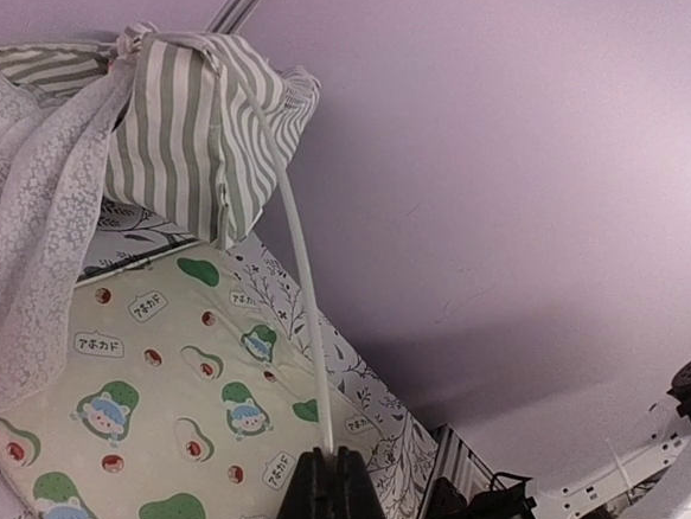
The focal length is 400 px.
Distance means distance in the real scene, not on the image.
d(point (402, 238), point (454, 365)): 21.2 centimetres
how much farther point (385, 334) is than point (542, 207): 13.8 centimetres
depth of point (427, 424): 64.0 centimetres
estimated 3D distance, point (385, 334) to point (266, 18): 54.0 centimetres
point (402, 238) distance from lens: 57.5 centimetres
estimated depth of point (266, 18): 55.9 centimetres
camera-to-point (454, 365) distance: 59.4 centimetres
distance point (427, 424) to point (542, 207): 39.8 centimetres
